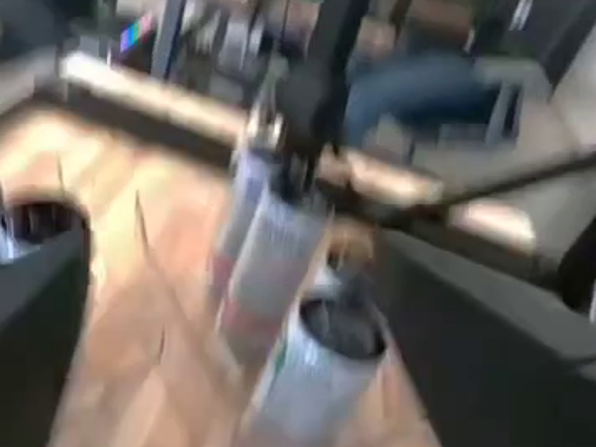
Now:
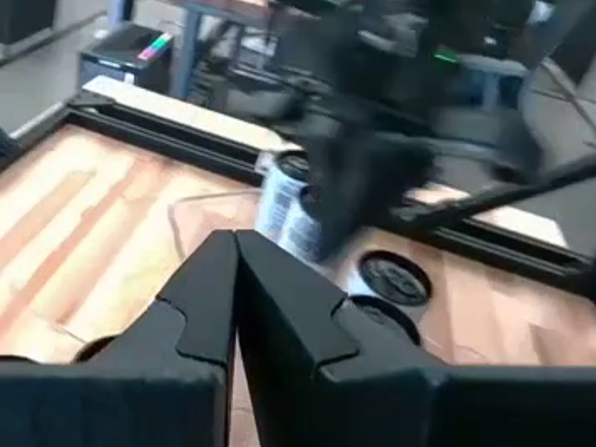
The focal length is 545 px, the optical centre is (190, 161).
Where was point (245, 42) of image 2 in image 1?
[229, 27]
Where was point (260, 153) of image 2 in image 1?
[235, 138]
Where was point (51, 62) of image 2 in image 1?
hidden
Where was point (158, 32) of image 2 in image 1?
[141, 12]
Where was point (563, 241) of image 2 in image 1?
[534, 236]
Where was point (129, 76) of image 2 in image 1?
[109, 57]
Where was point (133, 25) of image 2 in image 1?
[116, 5]
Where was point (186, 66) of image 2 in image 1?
[168, 48]
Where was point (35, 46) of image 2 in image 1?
hidden
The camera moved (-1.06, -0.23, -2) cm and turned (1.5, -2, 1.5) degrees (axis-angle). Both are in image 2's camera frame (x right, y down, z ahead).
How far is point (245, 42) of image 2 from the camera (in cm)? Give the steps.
In image 1: (229, 27)
Lens distortion: small
Without the rotation = (229, 27) rotated by (-1.5, 2, -1.5) degrees = (245, 40)
Disparity in y = 40 - 42 = -2 px, too small to triangulate
Depth by eye ≈ 296.6 cm
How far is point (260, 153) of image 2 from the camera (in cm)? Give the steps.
In image 1: (235, 138)
Lens distortion: small
Without the rotation = (235, 138) rotated by (-1.5, 2, -1.5) degrees = (254, 151)
Disparity in x = 254 - 260 = -6 px, too small to triangulate
Depth by eye ≈ 79.0 cm
